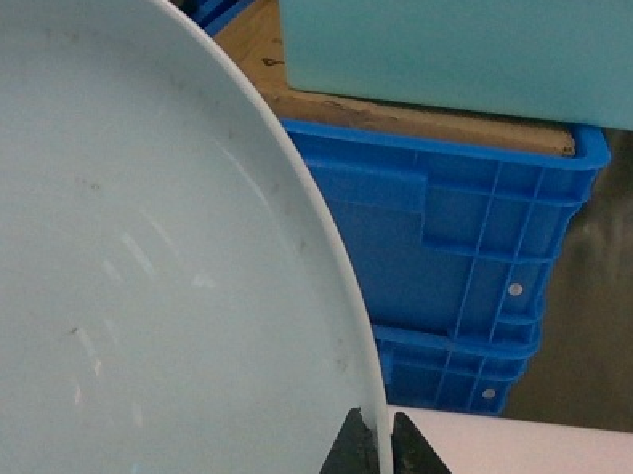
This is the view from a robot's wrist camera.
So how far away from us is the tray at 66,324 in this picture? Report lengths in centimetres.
Approx. 12.2 cm
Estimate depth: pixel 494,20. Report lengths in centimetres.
Approx. 42.5 cm
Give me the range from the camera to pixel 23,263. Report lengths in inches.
Approx. 5.0 in
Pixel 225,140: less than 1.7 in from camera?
No
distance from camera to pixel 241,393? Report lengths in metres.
Approx. 0.109 m
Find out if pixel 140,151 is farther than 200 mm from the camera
No
